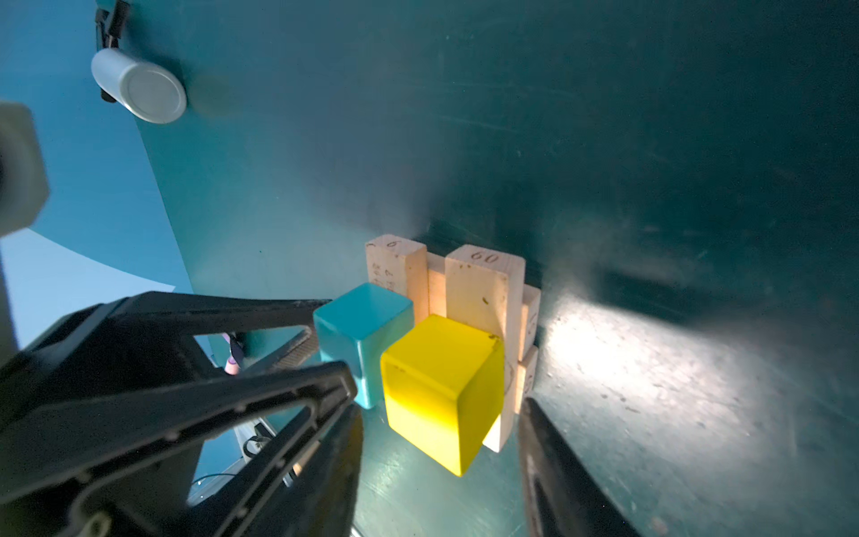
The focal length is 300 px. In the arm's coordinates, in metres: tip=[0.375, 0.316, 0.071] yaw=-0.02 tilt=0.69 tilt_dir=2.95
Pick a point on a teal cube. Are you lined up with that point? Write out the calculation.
Teal cube: at (363, 325)
Where the gripper would land, going straight down: (429, 418)
Error right in the picture ≈ -0.034 m
Error up in the picture ≈ 0.015 m
Picture right, in the arm's axes = (cos(yaw), sin(yaw)) = (cos(-0.02), sin(-0.02)) = (1.000, -0.020)
Picture up, in the arm's axes = (-sin(yaw), cos(yaw)) = (0.020, 1.000)
Move = error right × picture right + error up × picture up = -0.034 × (1.000, -0.020) + 0.015 × (0.020, 1.000) = (-0.034, 0.016) m
New position = tip + move = (0.375, 0.316) + (-0.034, 0.016) = (0.341, 0.332) m
Distance to move = √((-0.034)² + 0.016²) = 0.038 m
Lined up (within 0.02 m)? 0.038 ≥ 0.02, so no
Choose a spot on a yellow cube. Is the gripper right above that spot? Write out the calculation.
Yellow cube: at (441, 381)
Where the gripper would land, going straight down: (429, 418)
Error right in the picture ≈ 0.005 m
Error up in the picture ≈ 0.016 m
Picture right, in the arm's axes = (cos(yaw), sin(yaw)) = (cos(-0.02), sin(-0.02)) = (1.000, -0.020)
Picture up, in the arm's axes = (-sin(yaw), cos(yaw)) = (0.020, 1.000)
Move = error right × picture right + error up × picture up = 0.005 × (1.000, -0.020) + 0.016 × (0.020, 1.000) = (0.005, 0.016) m
New position = tip + move = (0.375, 0.316) + (0.005, 0.016) = (0.380, 0.332) m
Distance to move = √(0.005² + 0.016²) = 0.017 m
Lined up (within 0.02 m)? 0.017 < 0.02, so yes
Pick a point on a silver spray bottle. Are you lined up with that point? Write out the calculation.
Silver spray bottle: at (139, 86)
Where the gripper would land, going straight down: (429, 418)
Error right in the picture ≈ -0.335 m
Error up in the picture ≈ 0.107 m
Picture right, in the arm's axes = (cos(yaw), sin(yaw)) = (cos(-0.02), sin(-0.02)) = (1.000, -0.020)
Picture up, in the arm's axes = (-sin(yaw), cos(yaw)) = (0.020, 1.000)
Move = error right × picture right + error up × picture up = -0.335 × (1.000, -0.020) + 0.107 × (0.020, 1.000) = (-0.333, 0.114) m
New position = tip + move = (0.375, 0.316) + (-0.333, 0.114) = (0.042, 0.430) m
Distance to move = √((-0.333)² + 0.114²) = 0.352 m
Lined up (within 0.02 m)? 0.352 ≥ 0.02, so no
